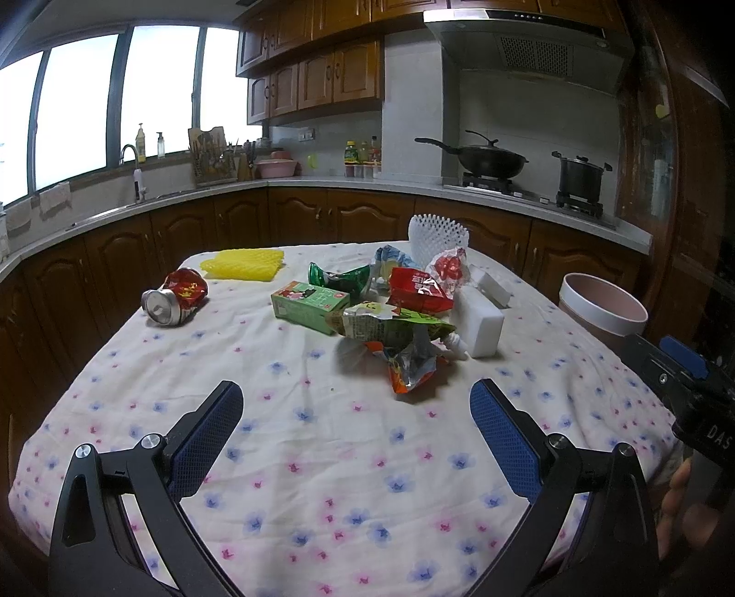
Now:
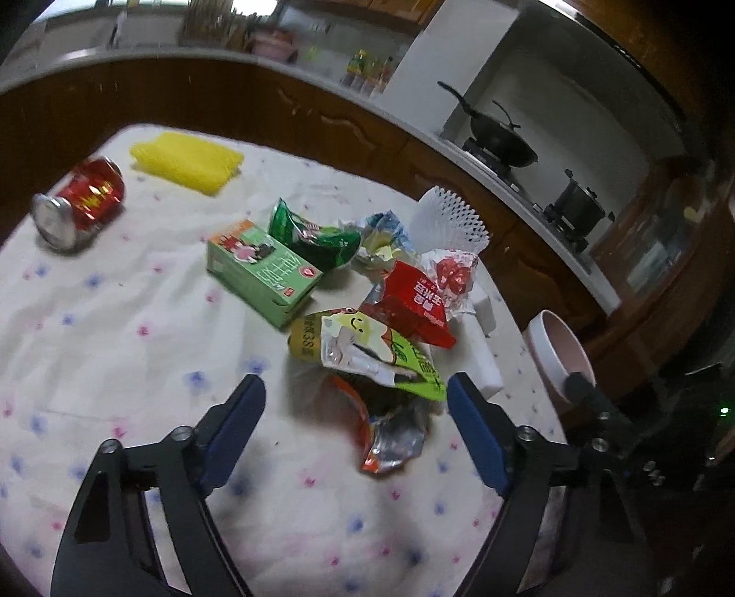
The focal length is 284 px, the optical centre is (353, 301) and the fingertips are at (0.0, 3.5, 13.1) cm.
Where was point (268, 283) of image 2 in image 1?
[313, 305]
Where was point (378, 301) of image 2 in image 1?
[390, 296]
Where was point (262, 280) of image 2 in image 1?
[309, 304]
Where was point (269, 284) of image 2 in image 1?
[314, 305]
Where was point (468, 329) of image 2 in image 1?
[465, 293]
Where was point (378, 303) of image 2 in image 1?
[390, 298]
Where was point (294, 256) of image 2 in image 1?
[329, 290]
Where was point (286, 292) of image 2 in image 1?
[326, 306]
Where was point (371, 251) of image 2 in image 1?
[386, 276]
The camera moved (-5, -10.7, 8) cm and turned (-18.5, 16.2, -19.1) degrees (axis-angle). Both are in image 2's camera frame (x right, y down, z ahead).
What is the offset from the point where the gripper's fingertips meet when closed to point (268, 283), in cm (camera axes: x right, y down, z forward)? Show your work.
Match in image 1: (313, 305)
Lens distortion: small
Without the rotation = (313, 305) rotated by (18.5, -16.2, 19.1) degrees = (239, 177)
Parallax in y = 177 − 283 = -106 px
Pixels from centre = 177 − 301 = -124 px
Depth = (focal length × move down − pixels from centre × move ahead) / parallax = (284 × (-10.7) − (-124) × 8) / (-106) = (-3038.8 − (-992)) / (-106) = -2046.8 / (-106) = 19.3 cm
Right of the camera ≈ -6.0 cm
Down from the camera ≈ -1.3 cm
From the fingertips = (right, down, depth) − fingertips = (-6.0, -1.3, 19.3) − (0.0, 3.5, 13.1) = (-6.0, -4.8, 6.2) cm
Would the fingertips close on that exact spot? no
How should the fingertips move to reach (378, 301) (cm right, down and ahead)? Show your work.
Match in image 1: (390, 296)
Lens distortion: small
Without the rotation = (390, 296) rotated by (18.5, -16.2, 19.1) degrees = (325, 201)
Parallax in y = 201 − 301 = -100 px
Pixels from centre = 201 − 301 = -100 px
Depth = (focal length × move down − pixels from centre × move ahead) / parallax = (284 × (-10.7) − (-100) × 8) / (-100) = (-3038.8 − (-800)) / (-100) = -2238.8 / (-100) = 22.4 cm
Right of the camera = (x − centre x) × depth / focal length = (378 − 353) × 22.4 / 284 = 2.0 cm
Down from the camera = (y − centre y) × depth / focal length = (301 − 301) × 22.4 / 284 = 0.0 cm
From the fingertips = (right, down, depth) − fingertips = (2.0, 0.0, 22.4) − (0.0, 3.5, 13.1) = (2.0, -3.5, 9.3) cm
Would the fingertips close on that exact spot? no
